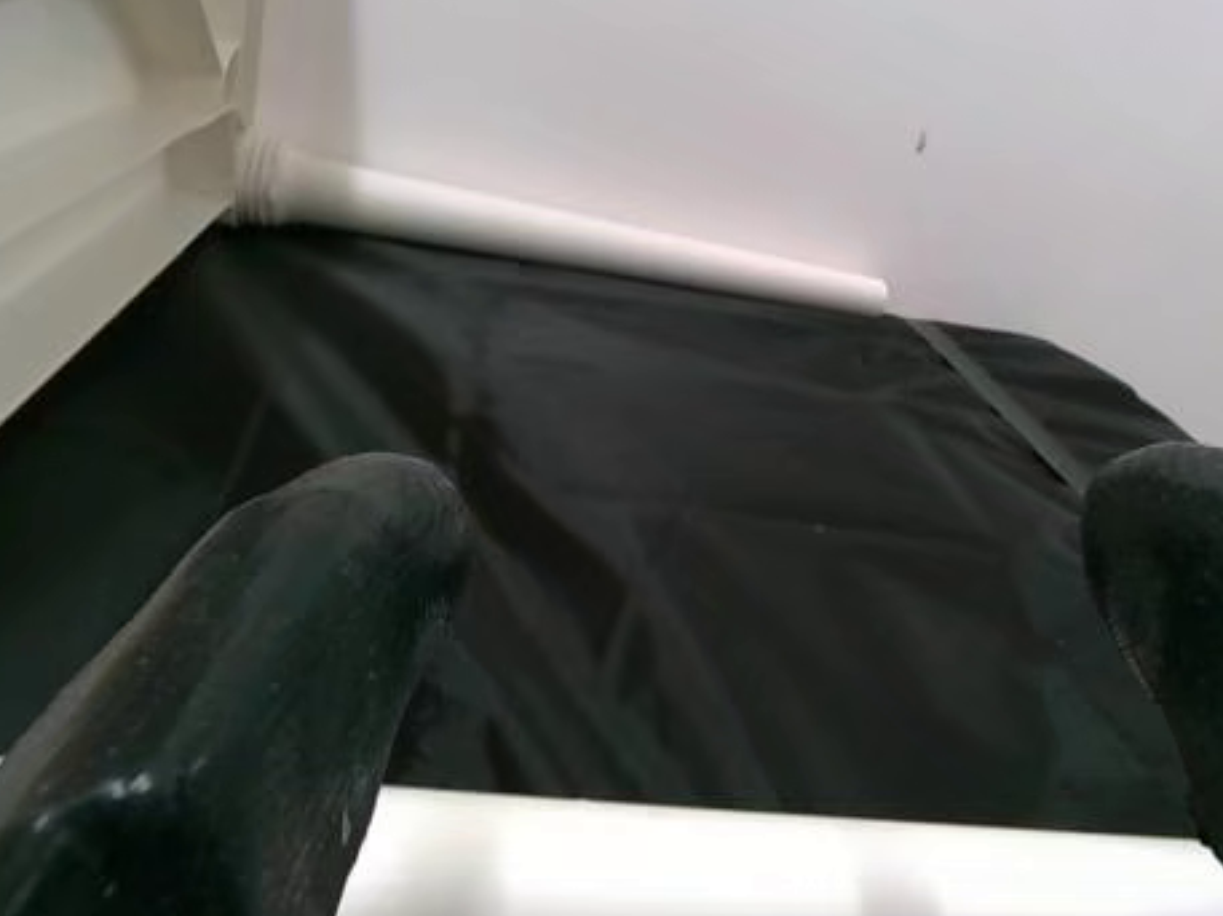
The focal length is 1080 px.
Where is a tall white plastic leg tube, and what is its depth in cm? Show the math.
Location: (290, 183)
Endpoints: (242, 176), (784, 302)
Size in pixels = √((784 − 242)² + (302 − 176)²) = 556 px
Real size ≈ 30.4 cm
Depth = focal length × real size / size in pixels = 1080 × 30.4 / 556 = 59.1 cm
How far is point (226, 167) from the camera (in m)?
0.506
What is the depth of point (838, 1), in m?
0.604
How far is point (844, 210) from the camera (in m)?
0.645
